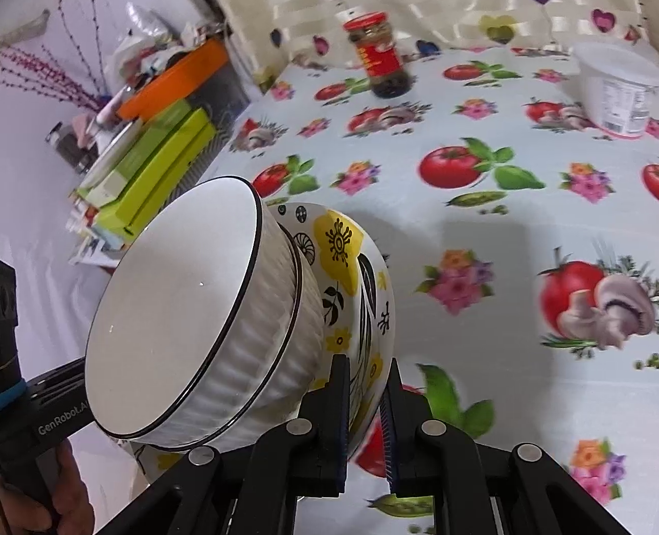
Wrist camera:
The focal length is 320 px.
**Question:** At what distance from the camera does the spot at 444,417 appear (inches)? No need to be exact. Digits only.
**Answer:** 7

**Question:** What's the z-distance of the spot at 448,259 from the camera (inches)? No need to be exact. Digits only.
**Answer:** 9

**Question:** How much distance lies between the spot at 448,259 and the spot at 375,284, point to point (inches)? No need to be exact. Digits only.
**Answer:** 5

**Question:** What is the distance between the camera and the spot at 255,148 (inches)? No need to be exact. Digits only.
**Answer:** 20

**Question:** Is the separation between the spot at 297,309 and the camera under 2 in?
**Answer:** no

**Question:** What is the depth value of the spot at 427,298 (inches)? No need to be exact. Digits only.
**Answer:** 9

